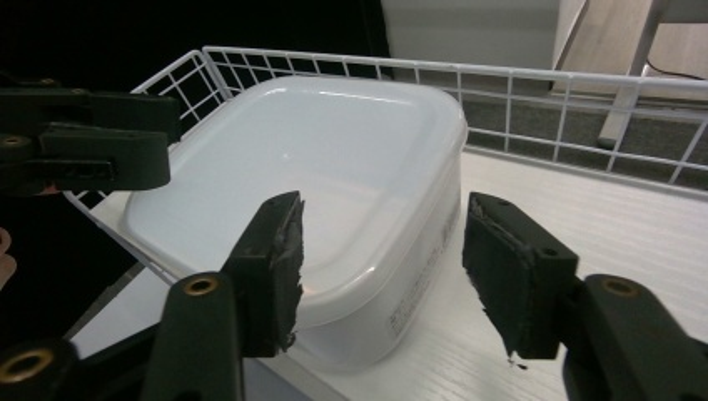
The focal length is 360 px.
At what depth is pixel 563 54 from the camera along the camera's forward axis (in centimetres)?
160.9

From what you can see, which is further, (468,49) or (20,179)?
(468,49)

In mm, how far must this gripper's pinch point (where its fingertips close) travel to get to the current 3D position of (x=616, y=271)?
110

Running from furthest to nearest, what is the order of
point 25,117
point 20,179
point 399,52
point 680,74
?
point 399,52
point 680,74
point 25,117
point 20,179

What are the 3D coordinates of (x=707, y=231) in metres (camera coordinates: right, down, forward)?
(0.149, 0.013, 0.152)

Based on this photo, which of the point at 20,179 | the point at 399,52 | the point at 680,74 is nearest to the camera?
the point at 20,179

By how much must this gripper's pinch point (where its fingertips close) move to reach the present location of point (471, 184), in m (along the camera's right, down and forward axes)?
(0.056, -0.015, 0.087)

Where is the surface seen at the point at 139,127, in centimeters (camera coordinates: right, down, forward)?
(-11.5, -3.9, 19.4)

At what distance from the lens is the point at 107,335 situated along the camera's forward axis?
443mm

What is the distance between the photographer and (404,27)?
5.899 ft

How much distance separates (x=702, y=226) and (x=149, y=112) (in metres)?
0.266

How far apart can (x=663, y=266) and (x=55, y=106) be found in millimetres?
285

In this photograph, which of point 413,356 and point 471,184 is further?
point 471,184

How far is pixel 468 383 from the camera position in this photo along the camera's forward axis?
0.133 m

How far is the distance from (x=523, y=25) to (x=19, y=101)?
1.644 meters

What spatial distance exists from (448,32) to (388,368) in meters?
1.792

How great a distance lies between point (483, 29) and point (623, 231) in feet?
5.381

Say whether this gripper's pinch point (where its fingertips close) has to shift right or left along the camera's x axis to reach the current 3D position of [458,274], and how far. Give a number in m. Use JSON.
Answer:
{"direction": "right", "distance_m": 0.039}

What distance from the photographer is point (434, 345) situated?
0.475 ft

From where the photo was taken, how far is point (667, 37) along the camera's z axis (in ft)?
5.139

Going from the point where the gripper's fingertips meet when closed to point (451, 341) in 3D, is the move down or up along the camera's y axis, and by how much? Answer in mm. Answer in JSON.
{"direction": "down", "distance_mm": 50}

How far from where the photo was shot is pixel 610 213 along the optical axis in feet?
0.548

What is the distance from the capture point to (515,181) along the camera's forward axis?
0.192 metres

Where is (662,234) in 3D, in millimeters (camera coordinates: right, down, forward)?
(133, 15, 155)

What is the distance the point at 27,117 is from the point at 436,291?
0.680 feet

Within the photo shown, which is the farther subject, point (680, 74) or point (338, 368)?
point (680, 74)

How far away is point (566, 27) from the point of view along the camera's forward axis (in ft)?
5.011
